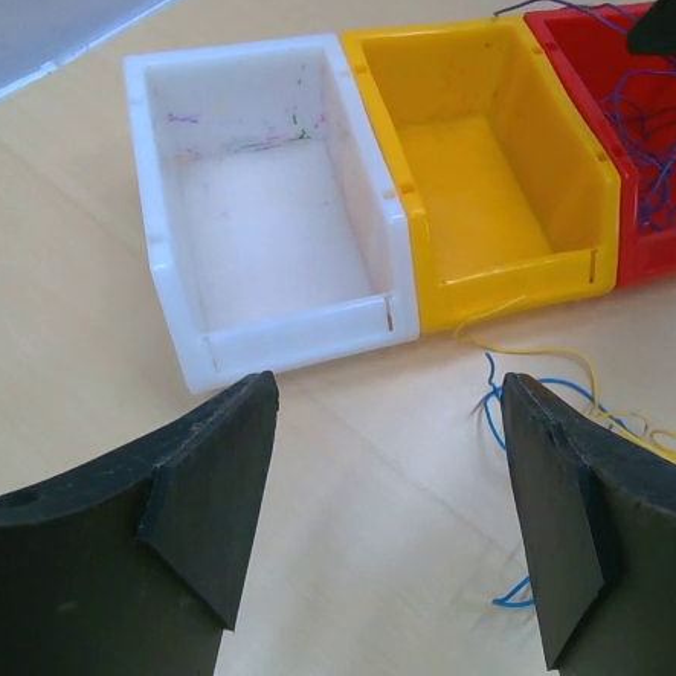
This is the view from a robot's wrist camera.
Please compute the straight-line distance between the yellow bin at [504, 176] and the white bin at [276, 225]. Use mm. 158 millimeters.
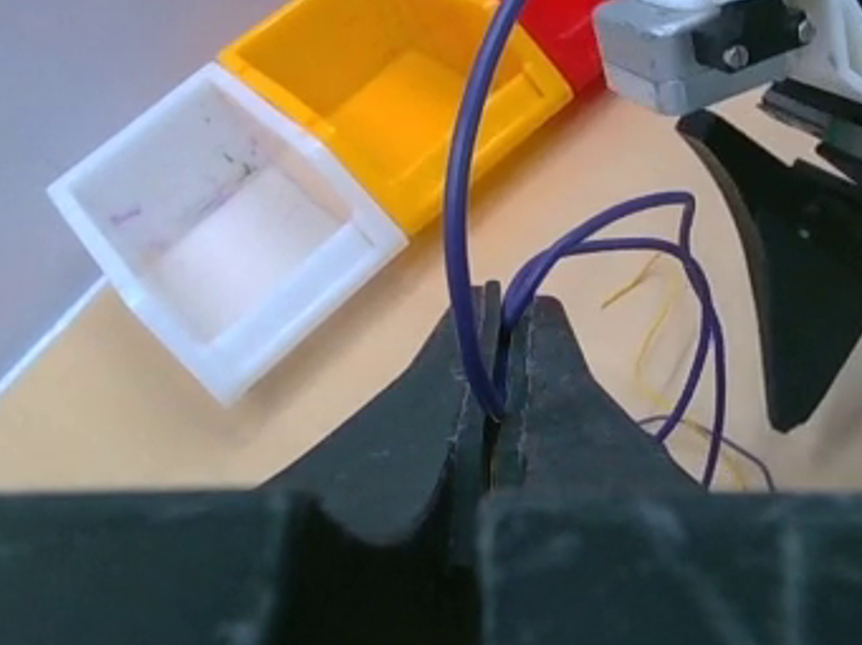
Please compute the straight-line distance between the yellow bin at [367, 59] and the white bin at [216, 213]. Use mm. 137 millimeters.
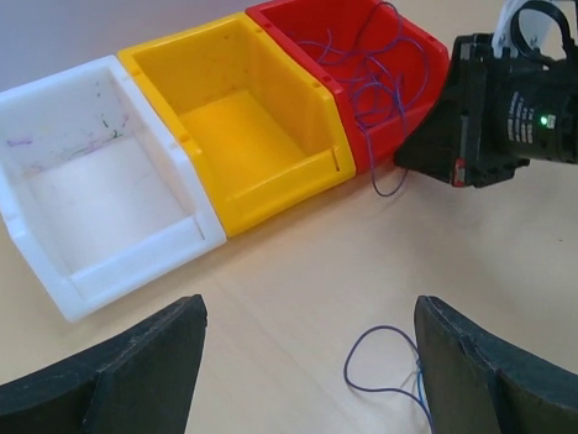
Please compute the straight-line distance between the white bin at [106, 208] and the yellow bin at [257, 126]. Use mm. 155 millimeters.
